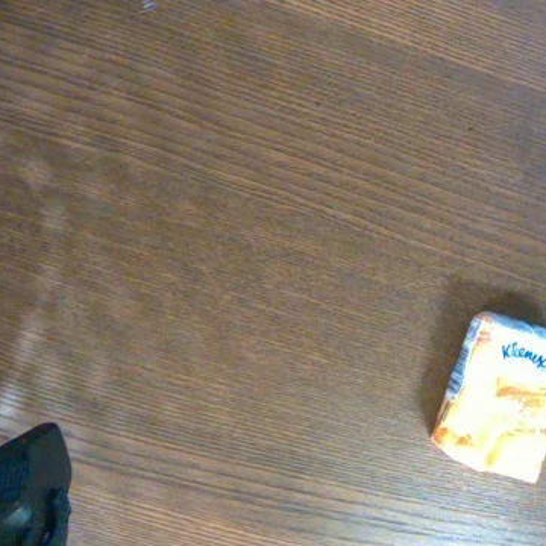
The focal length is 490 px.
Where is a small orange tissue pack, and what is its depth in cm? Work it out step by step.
Pixel: (517, 358)
Endpoints: (480, 471), (528, 325)
Apparent span = √((528 - 480)² + (471 - 325)²) = 154 px
Physical span ≈ 7.8 cm
Depth = focal length · physical span / apparent span = 490 · 7.8 / 154 = 24.8 cm
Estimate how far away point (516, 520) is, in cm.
27.7
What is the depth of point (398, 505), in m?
0.273
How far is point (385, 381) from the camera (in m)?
0.272
